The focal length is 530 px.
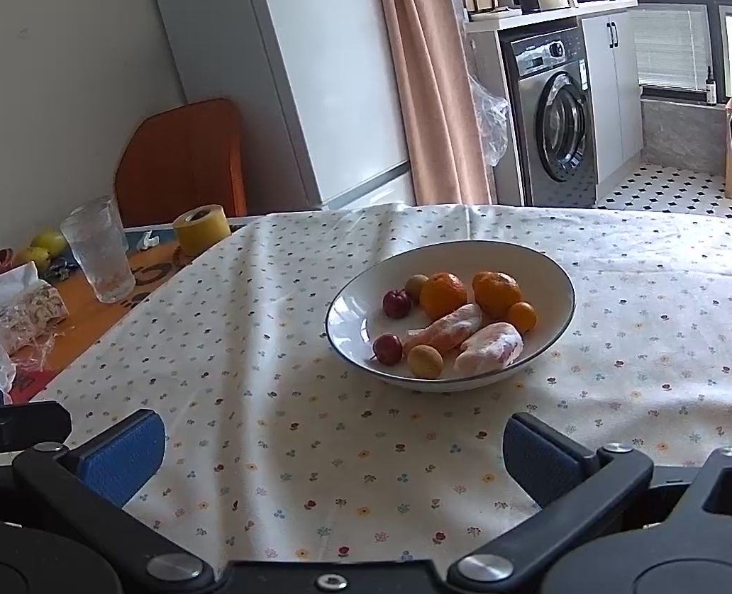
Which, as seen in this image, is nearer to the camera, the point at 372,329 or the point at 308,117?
the point at 372,329

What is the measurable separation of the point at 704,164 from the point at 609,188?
0.643m

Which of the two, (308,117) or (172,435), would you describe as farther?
(308,117)

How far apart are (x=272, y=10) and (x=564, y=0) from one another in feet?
4.576

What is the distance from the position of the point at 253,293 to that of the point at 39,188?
108.3 centimetres

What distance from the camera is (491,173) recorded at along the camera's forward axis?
1.652 meters

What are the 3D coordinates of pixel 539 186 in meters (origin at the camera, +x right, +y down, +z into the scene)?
(0.657, -0.414, 1.892)

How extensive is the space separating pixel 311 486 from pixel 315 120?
102.3 cm

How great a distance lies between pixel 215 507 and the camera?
0.335 metres

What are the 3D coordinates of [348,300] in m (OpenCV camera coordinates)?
(-0.016, 0.003, 0.480)

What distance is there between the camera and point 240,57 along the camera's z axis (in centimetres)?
119.4

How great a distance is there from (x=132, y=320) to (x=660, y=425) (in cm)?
55.9

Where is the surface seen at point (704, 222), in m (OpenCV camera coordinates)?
(0.399, -0.084, 0.524)

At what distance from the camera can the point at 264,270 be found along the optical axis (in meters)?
0.632

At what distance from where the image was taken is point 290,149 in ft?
4.052

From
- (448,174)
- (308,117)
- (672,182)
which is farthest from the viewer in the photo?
(672,182)

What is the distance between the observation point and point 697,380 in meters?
0.333

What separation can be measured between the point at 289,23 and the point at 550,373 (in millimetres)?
1027

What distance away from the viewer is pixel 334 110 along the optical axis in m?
1.235

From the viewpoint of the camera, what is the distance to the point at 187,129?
135.3 centimetres

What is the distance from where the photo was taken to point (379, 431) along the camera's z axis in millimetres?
374

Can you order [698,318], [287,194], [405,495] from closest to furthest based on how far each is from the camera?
[405,495] < [698,318] < [287,194]

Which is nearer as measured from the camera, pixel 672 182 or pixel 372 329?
pixel 372 329
